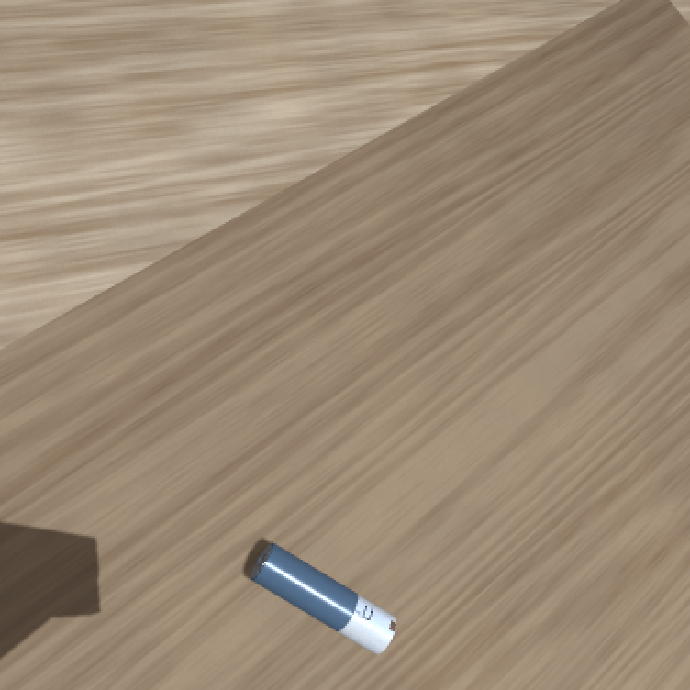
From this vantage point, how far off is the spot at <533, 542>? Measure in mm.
Approximately 267 mm.
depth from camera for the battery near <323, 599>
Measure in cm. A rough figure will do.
Close to 22 cm.
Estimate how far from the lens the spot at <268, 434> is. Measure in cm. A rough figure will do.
The spot at <268, 434> sits about 25 cm away.
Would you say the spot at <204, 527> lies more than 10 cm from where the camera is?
Yes.
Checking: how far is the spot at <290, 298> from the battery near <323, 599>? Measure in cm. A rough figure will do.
They're about 11 cm apart.
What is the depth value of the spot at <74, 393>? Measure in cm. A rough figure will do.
The camera is 23 cm from the spot at <74, 393>.
